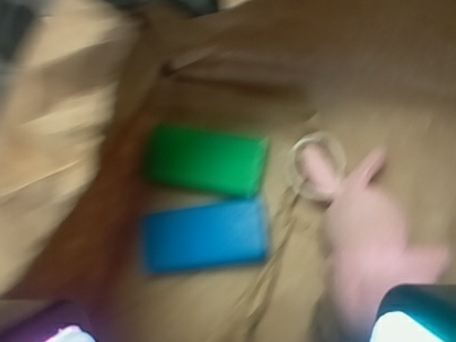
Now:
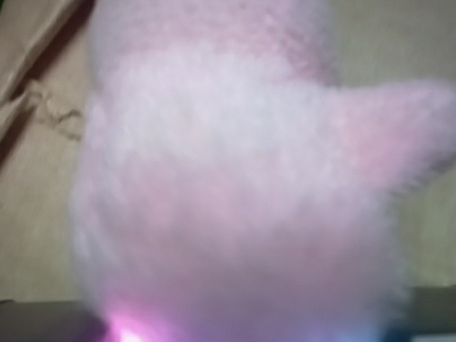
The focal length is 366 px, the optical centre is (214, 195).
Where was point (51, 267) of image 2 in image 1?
[311, 284]
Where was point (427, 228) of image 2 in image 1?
[453, 260]
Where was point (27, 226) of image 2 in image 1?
[299, 269]
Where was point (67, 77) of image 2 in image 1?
[304, 209]
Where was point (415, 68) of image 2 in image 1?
[445, 195]
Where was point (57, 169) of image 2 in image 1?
[307, 247]
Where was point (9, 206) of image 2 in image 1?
[290, 262]
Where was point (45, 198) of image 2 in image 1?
[304, 258]
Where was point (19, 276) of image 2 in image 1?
[299, 288]
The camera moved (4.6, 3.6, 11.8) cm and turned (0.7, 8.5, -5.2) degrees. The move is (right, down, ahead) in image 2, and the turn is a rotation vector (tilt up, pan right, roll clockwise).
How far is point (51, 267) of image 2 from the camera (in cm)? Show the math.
Same point in image 1: (311, 284)
Lens distortion: small
Corrected for the turn = (311, 284) rotated by (-0.7, -8.5, 5.2) degrees = (247, 292)
Shift in x = 247 - 51 = 196 px
Pixels from centre = 247 - 214 = 33 px
Depth = (focal length · move right - pixels from centre · move ahead) / shift = (366 · 4.6 - 33 · 11.8) / 196 = (1683.6 - 389.4) / 196 = 1294.2 / 196 = 6.6 cm
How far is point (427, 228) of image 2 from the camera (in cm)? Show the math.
Same point in image 1: (453, 260)
Lens distortion: too large to triangulate
Estimated depth ≈ 6.4 cm
